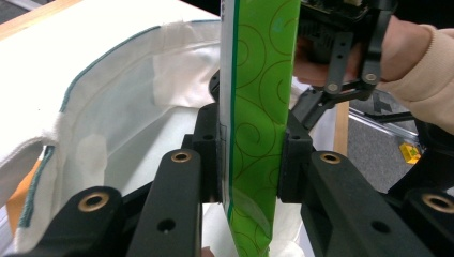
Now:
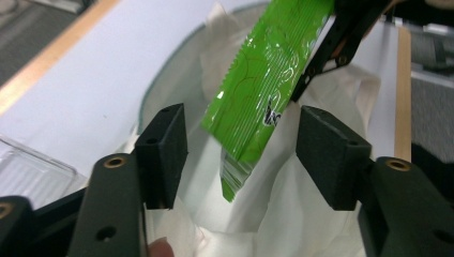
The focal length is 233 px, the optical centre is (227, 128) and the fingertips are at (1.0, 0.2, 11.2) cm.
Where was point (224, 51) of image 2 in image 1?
[179, 58]
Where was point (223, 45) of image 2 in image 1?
[178, 51]
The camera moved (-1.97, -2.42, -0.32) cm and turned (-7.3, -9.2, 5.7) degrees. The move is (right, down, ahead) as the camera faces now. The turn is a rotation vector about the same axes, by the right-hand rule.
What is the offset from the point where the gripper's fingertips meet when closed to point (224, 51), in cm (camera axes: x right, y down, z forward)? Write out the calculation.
Same point in image 1: (179, 58)
Lens distortion: small
With the camera's turn undone = (179, 58) rotated by (7.3, 9.2, -5.7) degrees = (207, 30)
Disparity in y = 30 - 51 = -21 px
Pixels from centre = 30 - 128 = -98 px
Depth = (focal length · move down - pixels from centre · move ahead) / disparity = (233 · (-2.42) - (-98) · (-0.32)) / (-21) = (-563.86 - 31.36) / (-21) = -595.22 / (-21) = 28.3 cm
Right of the camera = (x - centre x) · depth / focal length = (224 - 227) · 28.3 / 233 = -0.4 cm
Down from the camera = (y - centre y) · depth / focal length = (51 - 128) · 28.3 / 233 = -9.4 cm
From the fingertips = (right, down, depth) - fingertips = (-0.4, -9.4, 28.3) - (1.0, 0.2, 11.2) = (-1.4, -9.6, 17.1) cm
Between the fingers? no
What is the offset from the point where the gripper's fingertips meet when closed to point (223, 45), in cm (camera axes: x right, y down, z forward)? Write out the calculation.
Same point in image 1: (178, 51)
Lens distortion: small
With the camera's turn undone = (178, 51) rotated by (7.3, 9.2, -5.7) degrees = (206, 22)
Disparity in y = 22 - 45 = -23 px
Pixels from centre = 22 - 128 = -106 px
Depth = (focal length · move down - pixels from centre · move ahead) / disparity = (233 · (-2.42) - (-106) · (-0.32)) / (-23) = (-563.86 - 33.92) / (-23) = -597.78 / (-23) = 26.0 cm
Right of the camera = (x - centre x) · depth / focal length = (223 - 227) · 26.0 / 233 = -0.4 cm
Down from the camera = (y - centre y) · depth / focal length = (45 - 128) · 26.0 / 233 = -9.3 cm
From the fingertips = (right, down, depth) - fingertips = (-0.4, -9.3, 26.0) - (1.0, 0.2, 11.2) = (-1.4, -9.5, 14.8) cm
Between the fingers? no
